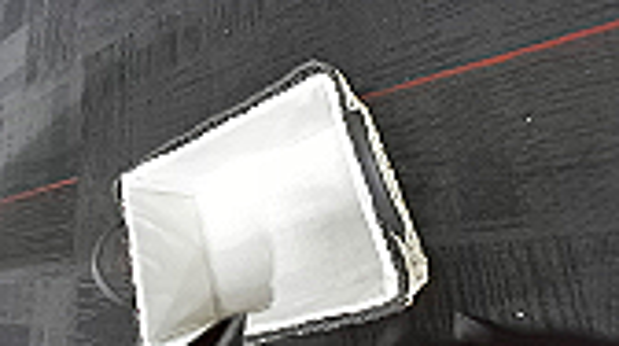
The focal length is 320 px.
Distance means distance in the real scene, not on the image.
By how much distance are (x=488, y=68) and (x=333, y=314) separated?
393 mm

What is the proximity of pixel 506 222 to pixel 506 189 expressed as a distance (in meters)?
0.043

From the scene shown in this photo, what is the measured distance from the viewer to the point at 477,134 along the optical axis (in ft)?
1.463

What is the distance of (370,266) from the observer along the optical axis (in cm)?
46.5

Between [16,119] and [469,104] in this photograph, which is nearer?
[469,104]

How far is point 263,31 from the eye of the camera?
0.650m

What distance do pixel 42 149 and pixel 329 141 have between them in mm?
950

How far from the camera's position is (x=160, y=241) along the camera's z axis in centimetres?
51.8

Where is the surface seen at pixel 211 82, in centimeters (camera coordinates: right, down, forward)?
(-19.1, -20.1, 69.4)

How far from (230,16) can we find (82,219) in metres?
0.629

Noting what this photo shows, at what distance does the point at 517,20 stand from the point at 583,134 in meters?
0.178

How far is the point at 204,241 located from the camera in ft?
1.994

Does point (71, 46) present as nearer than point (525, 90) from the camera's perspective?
No

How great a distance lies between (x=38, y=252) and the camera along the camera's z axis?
89.9 cm

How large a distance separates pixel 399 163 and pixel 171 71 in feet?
1.896

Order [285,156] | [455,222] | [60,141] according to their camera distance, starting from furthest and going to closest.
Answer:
[60,141], [285,156], [455,222]

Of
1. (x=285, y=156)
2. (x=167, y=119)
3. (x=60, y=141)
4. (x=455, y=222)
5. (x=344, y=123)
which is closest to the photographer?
(x=344, y=123)

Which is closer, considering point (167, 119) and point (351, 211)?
point (351, 211)

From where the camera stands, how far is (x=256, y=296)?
1.794 feet

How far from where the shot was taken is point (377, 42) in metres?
0.532

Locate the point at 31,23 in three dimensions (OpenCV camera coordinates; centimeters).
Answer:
(-96.6, -54.6, 114.5)

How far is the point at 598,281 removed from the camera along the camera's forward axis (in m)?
0.365

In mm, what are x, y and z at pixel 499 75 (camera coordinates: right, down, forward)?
(275, -139, 443)
